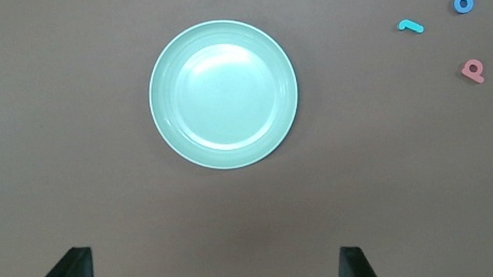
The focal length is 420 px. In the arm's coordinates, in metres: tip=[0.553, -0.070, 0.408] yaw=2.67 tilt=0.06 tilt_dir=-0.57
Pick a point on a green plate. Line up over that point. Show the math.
Green plate: at (165, 127)
Where the gripper would land: (254, 119)
Error right in the image ≈ -0.120 m
Error up in the image ≈ -0.007 m
Image right, in the arm's axes = (cos(yaw), sin(yaw)) = (cos(2.67), sin(2.67)) = (-0.891, 0.454)
Image up, in the arm's axes = (-sin(yaw), cos(yaw)) = (-0.454, -0.891)
Move = error right * image right + error up * image up = -0.120 * (-0.891, 0.454) + (-0.007) * (-0.454, -0.891) = (0.110, -0.048) m
Goal = tip + move = (0.553, -0.070) + (0.110, -0.048) = (0.663, -0.118) m
Length of the move = sqrt(0.110^2 + (-0.048)^2) = 0.120 m
Lined up before moving (within 0.02 m)? 0.120 >= 0.02, so no
